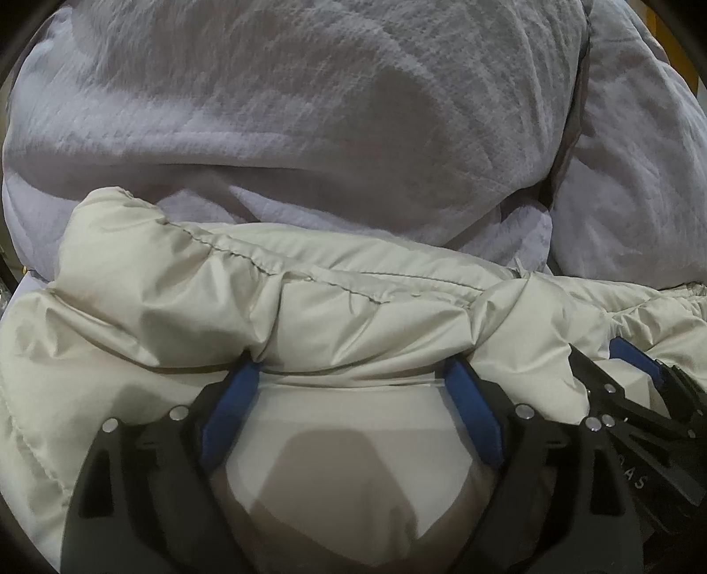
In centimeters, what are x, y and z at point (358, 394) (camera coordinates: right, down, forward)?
(0.3, 4.3, 10.4)

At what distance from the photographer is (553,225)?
0.570 ft

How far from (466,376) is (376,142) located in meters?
0.103

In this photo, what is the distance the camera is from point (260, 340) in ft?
0.323

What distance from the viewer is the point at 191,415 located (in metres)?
0.066

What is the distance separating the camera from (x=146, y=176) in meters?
0.110

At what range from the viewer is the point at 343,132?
0.102m

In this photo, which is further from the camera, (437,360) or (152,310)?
(437,360)

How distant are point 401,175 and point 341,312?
7.0 cm

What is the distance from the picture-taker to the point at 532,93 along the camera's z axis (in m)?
0.093

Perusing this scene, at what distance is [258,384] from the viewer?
105mm

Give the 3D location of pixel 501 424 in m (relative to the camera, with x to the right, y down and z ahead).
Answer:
(0.045, 0.041, 0.066)

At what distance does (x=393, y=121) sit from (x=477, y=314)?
0.089 metres

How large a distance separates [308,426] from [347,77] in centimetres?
13.6

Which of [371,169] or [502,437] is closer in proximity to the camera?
[502,437]

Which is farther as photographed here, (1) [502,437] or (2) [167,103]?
(2) [167,103]

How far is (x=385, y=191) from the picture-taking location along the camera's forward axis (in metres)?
0.125

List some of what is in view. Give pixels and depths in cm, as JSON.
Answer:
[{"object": "cream puffer jacket", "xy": [354, 318], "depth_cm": 10.1}]
